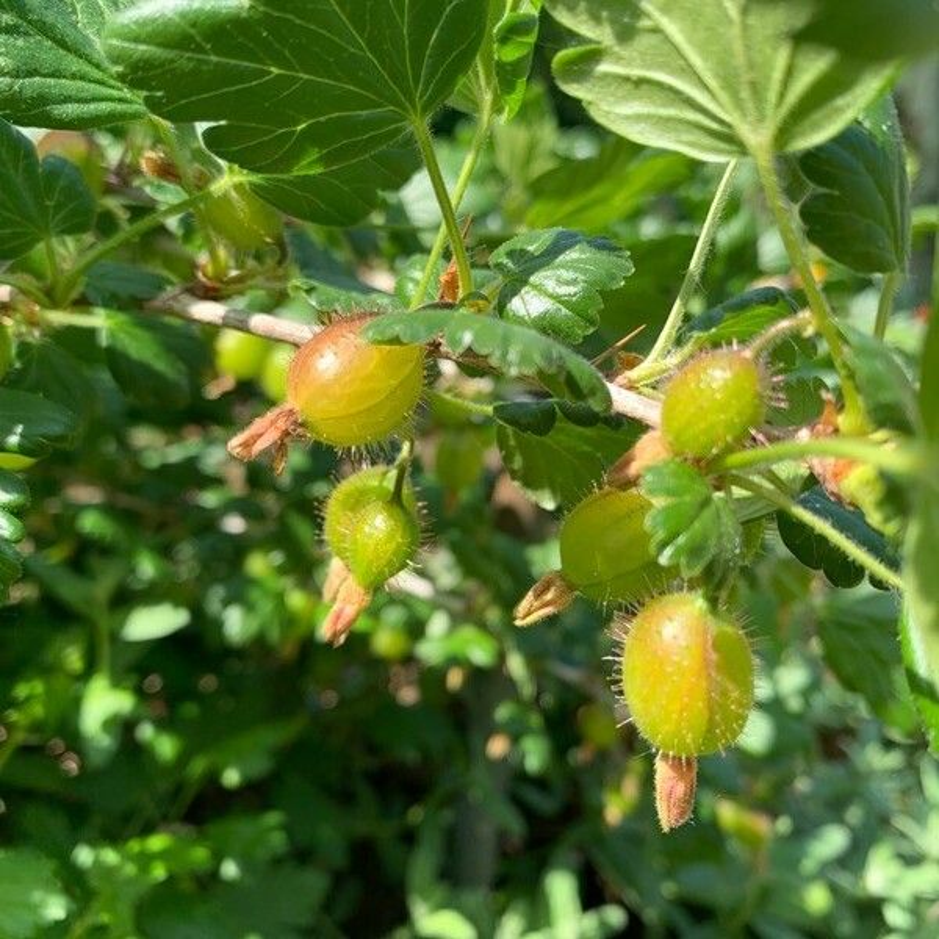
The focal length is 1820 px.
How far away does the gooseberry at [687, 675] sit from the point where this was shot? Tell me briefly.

The depth is 17.0 cm.

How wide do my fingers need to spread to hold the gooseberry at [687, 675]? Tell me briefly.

I'd say 1.2 cm.

